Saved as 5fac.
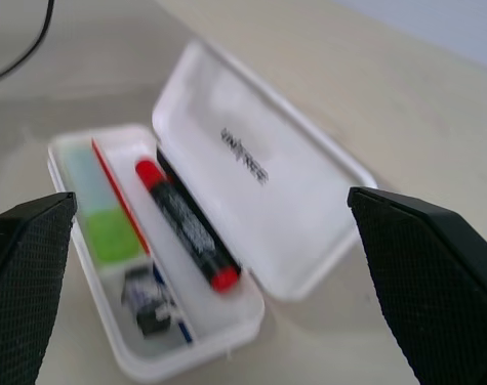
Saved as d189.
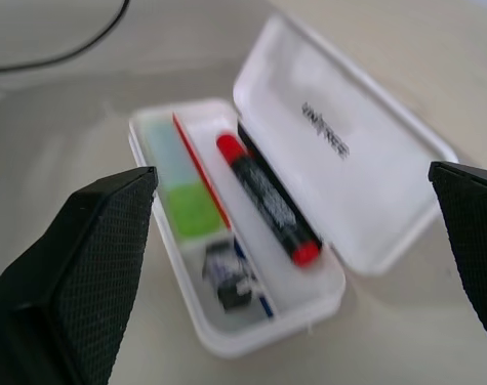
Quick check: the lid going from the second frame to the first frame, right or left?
Left.
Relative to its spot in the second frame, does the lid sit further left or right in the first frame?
Left.
